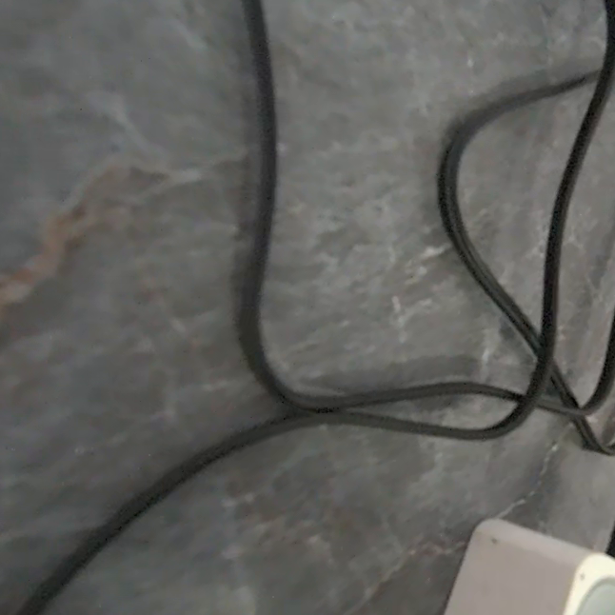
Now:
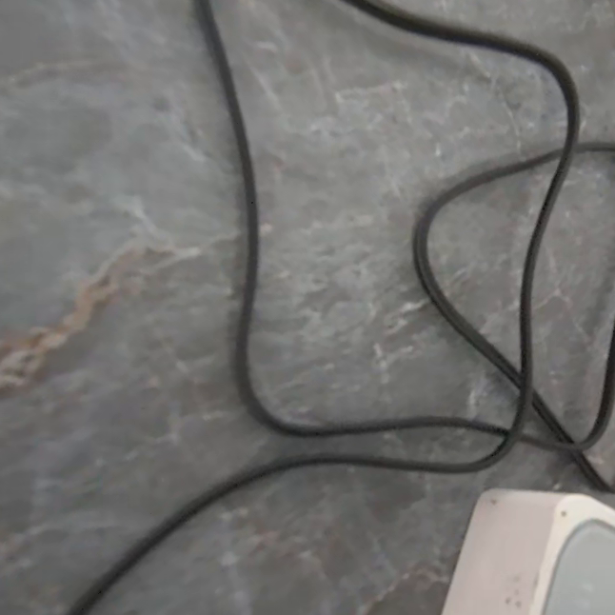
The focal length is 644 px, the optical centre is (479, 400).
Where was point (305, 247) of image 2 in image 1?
[322, 176]
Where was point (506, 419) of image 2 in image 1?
[519, 383]
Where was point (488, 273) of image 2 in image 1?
[510, 215]
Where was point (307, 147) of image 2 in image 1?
[328, 42]
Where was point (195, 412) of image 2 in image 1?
[195, 382]
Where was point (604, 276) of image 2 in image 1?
[614, 222]
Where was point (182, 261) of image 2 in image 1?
[178, 187]
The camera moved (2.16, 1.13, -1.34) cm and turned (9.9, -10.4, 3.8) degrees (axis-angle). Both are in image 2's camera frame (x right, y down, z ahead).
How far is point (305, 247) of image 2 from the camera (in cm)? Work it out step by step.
In image 1: (322, 176)
Lens distortion: small, but non-square pixels can throw off triangulation
Depth by eye: about 10.1 cm
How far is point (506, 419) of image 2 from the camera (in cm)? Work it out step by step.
In image 1: (519, 383)
Lens distortion: small
With the camera's turn undone = (519, 383) rotated by (-9.9, 10.4, -3.8) degrees = (643, 490)
Parallax in x = 643 - 506 = 137 px
Pixels from centre = 643 - 479 = 164 px
Depth = (focal length * move right - pixels from centre * move ahead) / parallax = (644 * 2.16 - 164 * (-1.34)) / 137 = (1391.04 - (-219.76)) / 137 = 1610.8 / 137 = 11.8 cm
